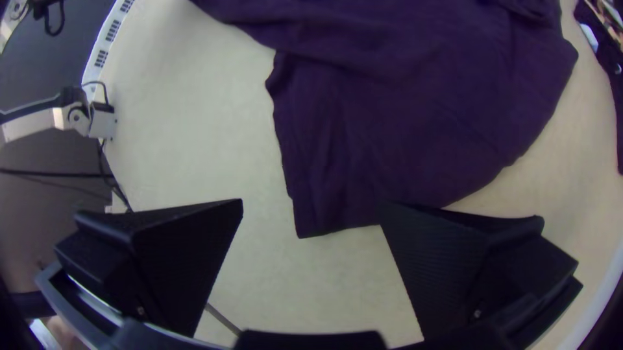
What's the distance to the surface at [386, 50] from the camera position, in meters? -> 0.15 m
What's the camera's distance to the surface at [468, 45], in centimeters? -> 12 cm
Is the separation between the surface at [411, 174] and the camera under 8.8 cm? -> no
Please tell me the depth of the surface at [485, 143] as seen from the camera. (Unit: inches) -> 5 in
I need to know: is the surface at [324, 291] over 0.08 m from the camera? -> yes
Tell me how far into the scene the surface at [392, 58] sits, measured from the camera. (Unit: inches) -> 6 in
